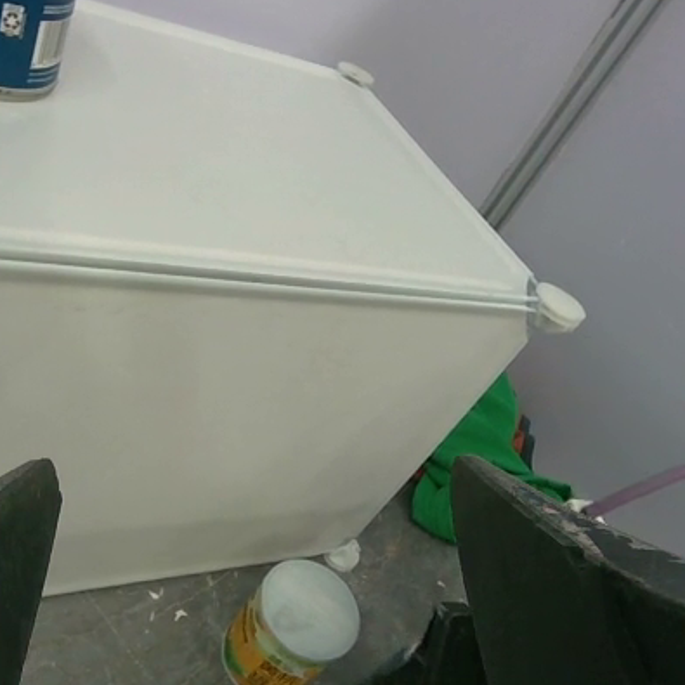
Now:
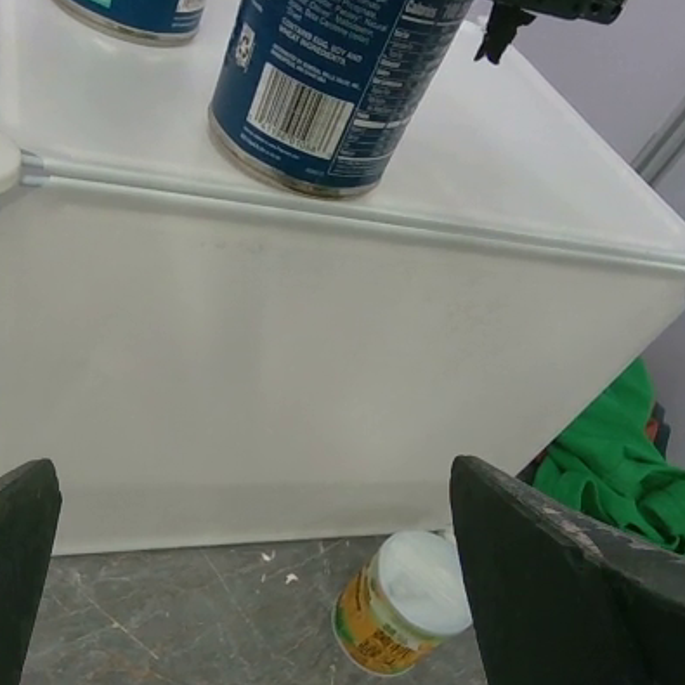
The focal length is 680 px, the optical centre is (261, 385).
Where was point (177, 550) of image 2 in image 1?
[62, 596]
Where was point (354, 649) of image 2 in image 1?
[243, 680]
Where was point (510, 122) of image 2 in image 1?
[366, 169]
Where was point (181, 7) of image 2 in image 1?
[36, 63]
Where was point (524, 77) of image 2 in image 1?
[381, 123]
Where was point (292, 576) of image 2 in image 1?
[181, 612]
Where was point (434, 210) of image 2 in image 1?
[289, 265]
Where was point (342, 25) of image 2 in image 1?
moved
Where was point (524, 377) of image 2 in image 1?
[389, 410]
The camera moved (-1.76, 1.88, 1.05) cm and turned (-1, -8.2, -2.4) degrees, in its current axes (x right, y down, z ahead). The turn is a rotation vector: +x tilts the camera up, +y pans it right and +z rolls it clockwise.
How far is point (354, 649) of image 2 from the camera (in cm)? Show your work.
Same point in image 1: (243, 680)
Lens distortion: small
Corrected for the turn = (243, 680) rotated by (1, 8.2, 2.4) degrees = (328, 669)
Shift in x = 328 - 354 = -26 px
Pixels from centre = 328 - 261 = 67 px
Depth = (focal length * move right - pixels from centre * move ahead) / shift = (680 * (-1.76) - 67 * 1.05) / (-26) = (-1196.8 - 70.35) / (-26) = -1267.15 / (-26) = 48.7 cm
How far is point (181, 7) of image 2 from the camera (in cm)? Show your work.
Same point in image 1: (36, 63)
Lens distortion: small
Corrected for the turn = (36, 63) rotated by (1, 8.2, 2.4) degrees = (152, 53)
Shift in y = 53 - 7 = 46 px
Pixels from centre = 53 - 385 = -332 px
Depth = (focal length * move down - pixels from centre * move ahead) / shift = (680 * 1.88 - (-332) * 1.05) / 46 = (1278.4 - (-348.6)) / 46 = 1627 / 46 = 35.4 cm
